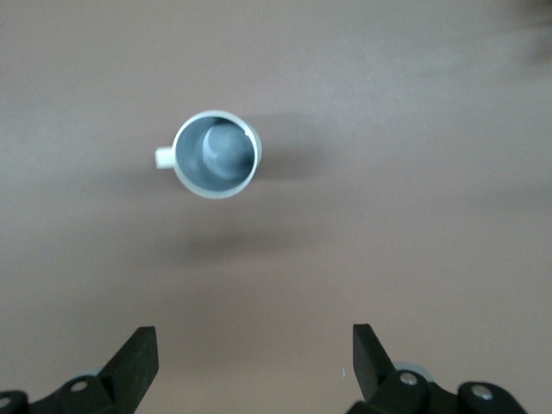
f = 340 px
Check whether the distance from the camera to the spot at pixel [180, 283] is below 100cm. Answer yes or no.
Yes.
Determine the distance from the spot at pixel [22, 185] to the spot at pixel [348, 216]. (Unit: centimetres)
43.1cm.
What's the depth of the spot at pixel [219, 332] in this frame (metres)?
0.476m.
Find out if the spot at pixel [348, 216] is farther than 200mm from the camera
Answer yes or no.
Yes.
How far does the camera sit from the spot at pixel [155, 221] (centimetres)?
44.1cm.
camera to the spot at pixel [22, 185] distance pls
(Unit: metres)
0.438m.
